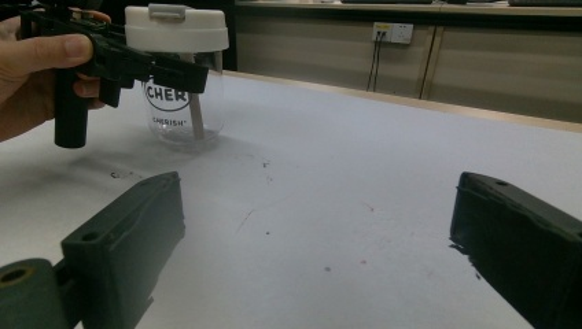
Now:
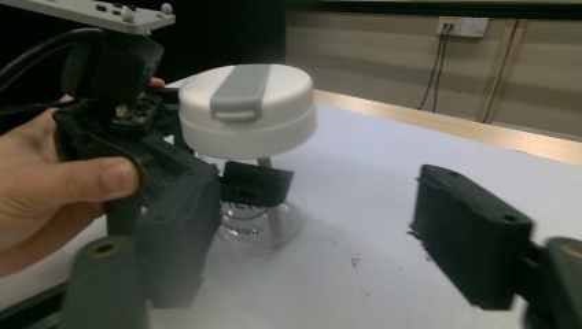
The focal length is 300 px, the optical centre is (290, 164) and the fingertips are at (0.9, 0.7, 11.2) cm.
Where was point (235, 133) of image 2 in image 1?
[166, 30]
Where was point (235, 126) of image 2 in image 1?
[166, 25]
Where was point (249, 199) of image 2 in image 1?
[174, 79]
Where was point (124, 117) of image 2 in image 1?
[79, 20]
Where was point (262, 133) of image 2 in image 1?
[185, 32]
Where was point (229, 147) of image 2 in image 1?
[161, 40]
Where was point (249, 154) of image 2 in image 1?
[175, 47]
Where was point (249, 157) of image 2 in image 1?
[175, 51]
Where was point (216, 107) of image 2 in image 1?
[152, 9]
